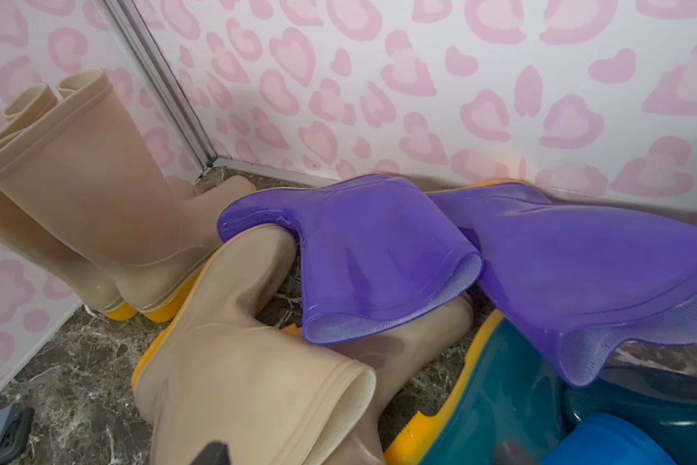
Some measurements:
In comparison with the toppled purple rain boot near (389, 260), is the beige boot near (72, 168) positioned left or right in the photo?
left
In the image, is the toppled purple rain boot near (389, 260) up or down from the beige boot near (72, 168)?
down
